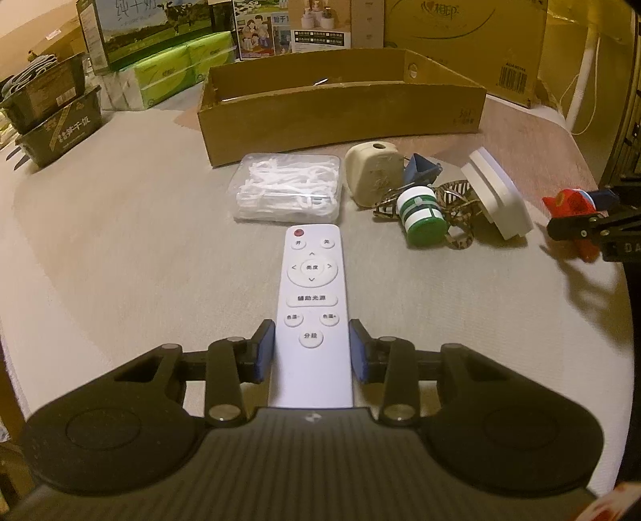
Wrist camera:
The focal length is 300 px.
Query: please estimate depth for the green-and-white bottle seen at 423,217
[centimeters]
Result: 19.2
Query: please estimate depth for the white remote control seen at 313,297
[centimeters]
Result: 16.0
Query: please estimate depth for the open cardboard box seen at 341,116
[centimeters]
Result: 27.9
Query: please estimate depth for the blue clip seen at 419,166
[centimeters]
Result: 21.8
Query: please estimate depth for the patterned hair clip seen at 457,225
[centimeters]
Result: 21.4
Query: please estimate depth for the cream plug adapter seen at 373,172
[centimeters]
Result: 21.5
